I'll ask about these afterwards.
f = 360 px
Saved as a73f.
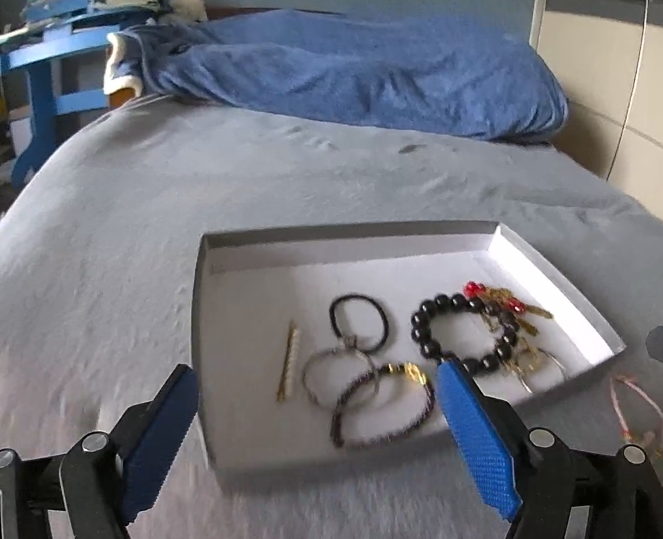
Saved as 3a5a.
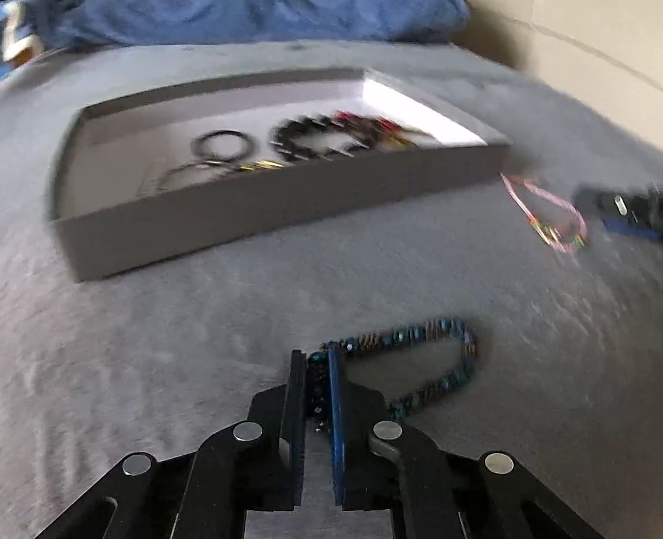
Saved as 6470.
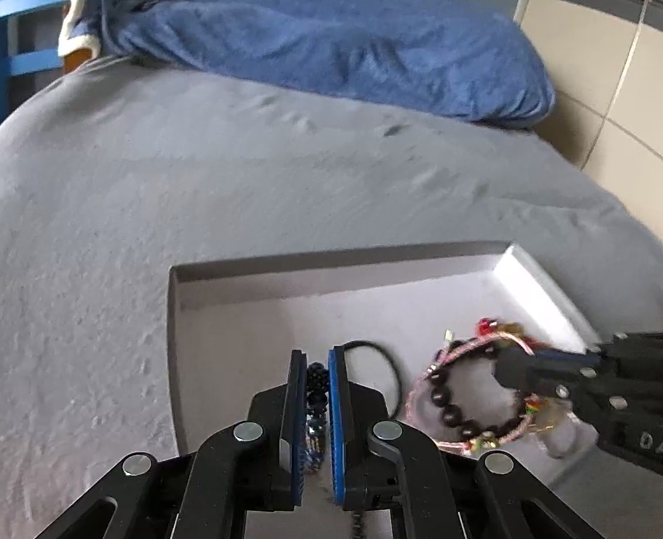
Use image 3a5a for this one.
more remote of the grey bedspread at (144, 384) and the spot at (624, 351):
The spot at (624, 351)
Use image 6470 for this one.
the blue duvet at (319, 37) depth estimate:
75.9 cm
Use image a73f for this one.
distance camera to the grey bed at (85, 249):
28.2 cm
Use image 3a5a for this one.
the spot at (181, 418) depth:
10.3 cm
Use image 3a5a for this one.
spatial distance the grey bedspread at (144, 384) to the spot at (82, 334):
3.9 cm
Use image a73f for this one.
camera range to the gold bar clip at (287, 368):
21.3 cm
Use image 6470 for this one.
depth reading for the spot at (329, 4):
83.6 cm
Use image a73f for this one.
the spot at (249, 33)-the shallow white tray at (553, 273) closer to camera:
The shallow white tray at (553, 273)
